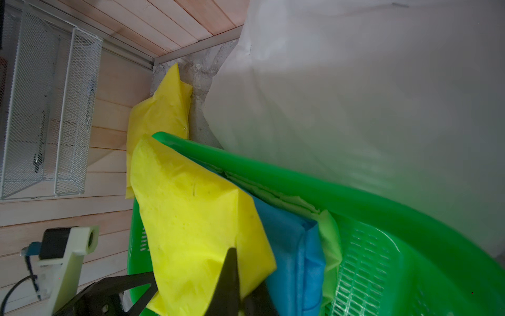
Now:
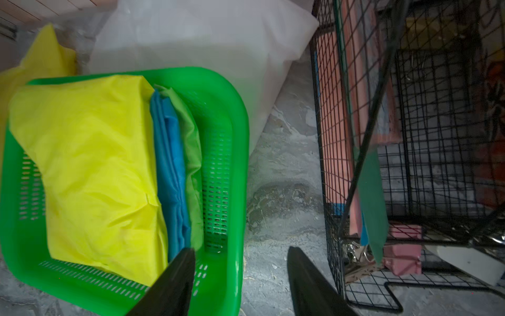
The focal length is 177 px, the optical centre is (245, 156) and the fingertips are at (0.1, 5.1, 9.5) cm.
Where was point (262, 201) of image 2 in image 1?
out of view
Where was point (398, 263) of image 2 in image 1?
out of view
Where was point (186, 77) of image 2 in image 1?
[356, 196]
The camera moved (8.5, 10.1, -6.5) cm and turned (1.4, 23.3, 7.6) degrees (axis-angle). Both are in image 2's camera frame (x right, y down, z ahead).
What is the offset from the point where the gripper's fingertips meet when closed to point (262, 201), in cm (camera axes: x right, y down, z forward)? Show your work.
Same point in image 1: out of view, so can't triangulate
Depth by eye ≈ 26.6 cm
Right of the camera ≈ 2.6 cm
Down from the camera ≈ 6.3 cm
From the fingertips = (right, down, depth) − fingertips = (2.6, 6.3, 26.6) − (0.1, 5.1, 9.5) = (2.5, 1.2, 17.1) cm
Would closing now pinch that exact spot? no
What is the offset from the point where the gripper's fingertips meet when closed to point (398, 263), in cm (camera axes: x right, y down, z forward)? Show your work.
Same point in image 1: out of view, so can't triangulate
Depth by eye ≈ 19.8 cm
Right of the camera ≈ 17.2 cm
Down from the camera ≈ 11.2 cm
From the fingertips = (right, down, depth) − fingertips = (17.2, 11.2, 19.8) − (0.1, 5.1, 9.5) = (17.1, 6.1, 10.3) cm
Would closing now pinch that exact spot? no
